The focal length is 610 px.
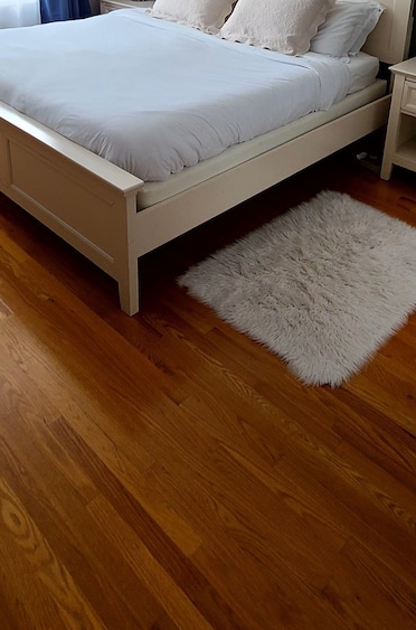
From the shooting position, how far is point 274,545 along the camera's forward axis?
1646 millimetres

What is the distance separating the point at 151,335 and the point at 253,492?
0.73 meters

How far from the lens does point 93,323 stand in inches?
90.9

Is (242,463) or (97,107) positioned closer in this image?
(242,463)

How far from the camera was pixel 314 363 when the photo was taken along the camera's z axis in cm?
217

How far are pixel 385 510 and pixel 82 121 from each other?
1.67 metres

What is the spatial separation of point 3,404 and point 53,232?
38.6 inches

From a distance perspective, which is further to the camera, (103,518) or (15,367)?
(15,367)

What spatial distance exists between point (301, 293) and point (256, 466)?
0.84 m

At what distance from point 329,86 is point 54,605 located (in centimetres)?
249

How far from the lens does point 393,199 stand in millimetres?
3186

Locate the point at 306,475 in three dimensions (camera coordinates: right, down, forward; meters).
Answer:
(0.28, 0.44, 1.82)

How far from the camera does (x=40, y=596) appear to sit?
150cm

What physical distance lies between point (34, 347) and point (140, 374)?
403 millimetres

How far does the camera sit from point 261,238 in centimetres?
280

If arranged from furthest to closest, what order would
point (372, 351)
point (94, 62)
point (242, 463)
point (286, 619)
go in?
point (94, 62) > point (372, 351) > point (242, 463) > point (286, 619)

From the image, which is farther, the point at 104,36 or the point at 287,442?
the point at 104,36

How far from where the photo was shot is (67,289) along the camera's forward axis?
2.47m

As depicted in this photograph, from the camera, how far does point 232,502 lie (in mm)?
1738

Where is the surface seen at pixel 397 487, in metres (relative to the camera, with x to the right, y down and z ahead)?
(0.52, 0.47, 1.80)

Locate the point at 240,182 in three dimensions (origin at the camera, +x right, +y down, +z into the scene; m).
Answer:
(0.14, -0.57, 2.61)

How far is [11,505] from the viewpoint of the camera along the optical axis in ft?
5.55

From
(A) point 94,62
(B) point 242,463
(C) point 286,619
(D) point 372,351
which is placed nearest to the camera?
(C) point 286,619
